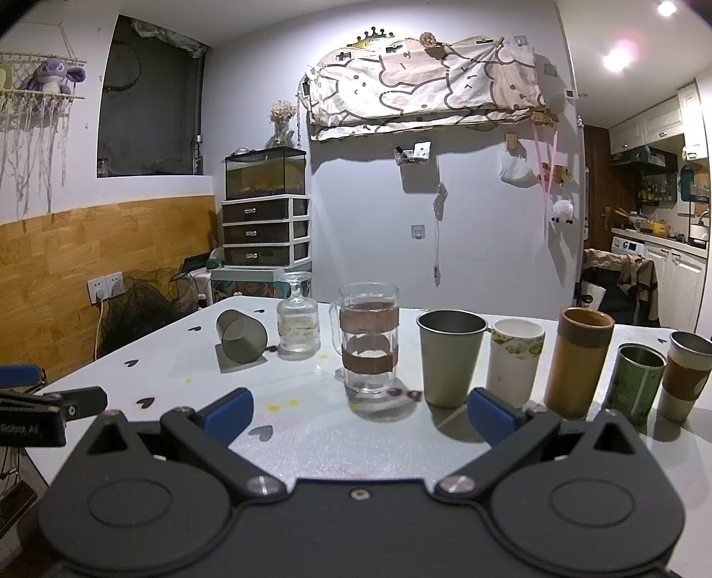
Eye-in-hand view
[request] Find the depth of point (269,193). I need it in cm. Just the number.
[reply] 120.8
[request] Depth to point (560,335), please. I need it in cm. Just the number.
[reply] 33.4
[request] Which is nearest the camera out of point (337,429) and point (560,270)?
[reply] point (337,429)
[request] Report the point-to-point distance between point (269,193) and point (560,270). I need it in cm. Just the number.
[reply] 118.2
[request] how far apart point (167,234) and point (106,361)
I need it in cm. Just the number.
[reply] 95.1
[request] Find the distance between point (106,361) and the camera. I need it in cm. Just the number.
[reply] 47.5
